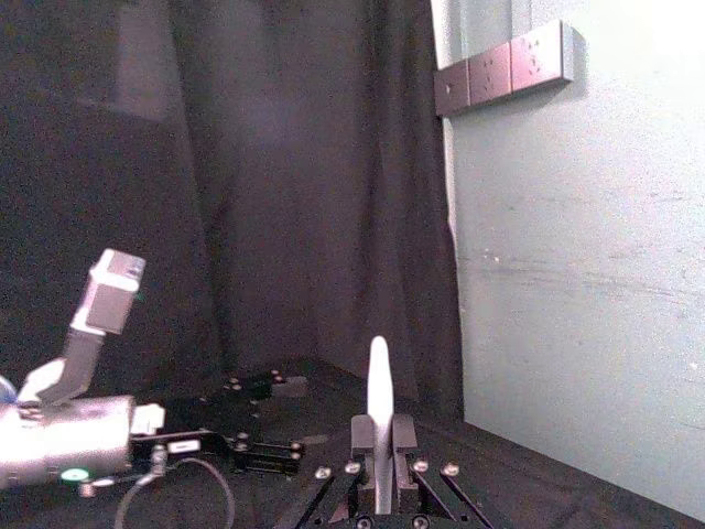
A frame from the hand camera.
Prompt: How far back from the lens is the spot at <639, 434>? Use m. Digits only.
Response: 0.668

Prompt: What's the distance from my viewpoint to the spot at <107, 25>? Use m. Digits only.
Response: 0.665

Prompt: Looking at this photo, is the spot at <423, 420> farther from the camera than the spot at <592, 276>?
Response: No

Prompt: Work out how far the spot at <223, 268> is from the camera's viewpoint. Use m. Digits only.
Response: 0.794

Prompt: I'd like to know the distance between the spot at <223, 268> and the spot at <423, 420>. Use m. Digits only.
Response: 0.444

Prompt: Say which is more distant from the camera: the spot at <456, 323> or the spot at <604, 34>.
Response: spot at <456, 323>

